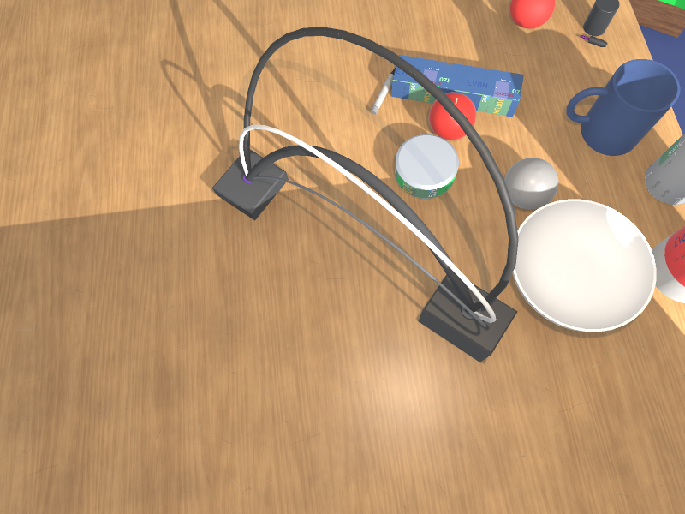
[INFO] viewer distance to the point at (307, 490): 22.8 inches.
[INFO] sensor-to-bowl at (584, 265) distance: 25.4 inches.
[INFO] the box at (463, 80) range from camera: 28.0 inches.
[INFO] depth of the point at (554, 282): 25.2 inches.
